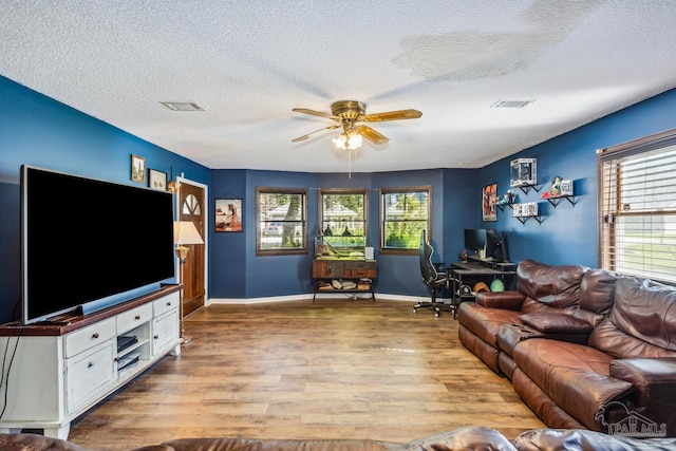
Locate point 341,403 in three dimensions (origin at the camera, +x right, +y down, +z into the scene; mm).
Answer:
(29, 1391, 2461)

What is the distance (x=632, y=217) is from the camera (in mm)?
2742

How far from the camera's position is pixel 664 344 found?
6.79 ft

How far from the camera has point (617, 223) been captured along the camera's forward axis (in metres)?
2.88

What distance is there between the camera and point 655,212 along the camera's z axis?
2514 mm

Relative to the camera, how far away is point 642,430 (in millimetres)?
1677

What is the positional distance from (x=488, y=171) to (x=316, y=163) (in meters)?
2.91

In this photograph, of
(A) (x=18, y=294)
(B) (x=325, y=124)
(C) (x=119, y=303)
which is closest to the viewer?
(A) (x=18, y=294)

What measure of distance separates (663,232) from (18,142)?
16.0 feet

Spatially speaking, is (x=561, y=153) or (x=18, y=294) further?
(x=561, y=153)

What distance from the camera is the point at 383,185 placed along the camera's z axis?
19.6 feet

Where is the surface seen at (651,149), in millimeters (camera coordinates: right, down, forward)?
(2506, -608, 2527)

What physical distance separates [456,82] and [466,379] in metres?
2.50

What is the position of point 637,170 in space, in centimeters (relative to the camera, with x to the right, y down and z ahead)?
(254, -47, 268)

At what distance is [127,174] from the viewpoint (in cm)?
343

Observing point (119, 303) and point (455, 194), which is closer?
point (119, 303)

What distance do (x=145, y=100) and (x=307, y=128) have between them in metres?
1.47

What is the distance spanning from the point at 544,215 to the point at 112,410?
186 inches

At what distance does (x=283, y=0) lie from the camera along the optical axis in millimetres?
1442

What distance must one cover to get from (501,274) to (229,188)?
4.61 metres

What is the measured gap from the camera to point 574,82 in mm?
2287

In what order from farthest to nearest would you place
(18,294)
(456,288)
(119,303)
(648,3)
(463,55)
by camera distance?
1. (456,288)
2. (119,303)
3. (18,294)
4. (463,55)
5. (648,3)

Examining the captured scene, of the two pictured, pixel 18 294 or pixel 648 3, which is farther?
pixel 18 294
